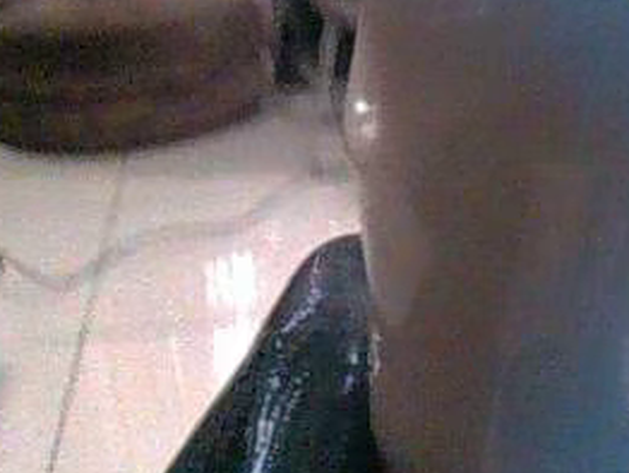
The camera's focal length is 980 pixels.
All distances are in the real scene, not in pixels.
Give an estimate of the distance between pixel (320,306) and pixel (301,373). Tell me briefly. Approximately 0.3 in.
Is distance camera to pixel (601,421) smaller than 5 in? yes
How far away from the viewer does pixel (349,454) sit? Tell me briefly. Close to 2.4 in.
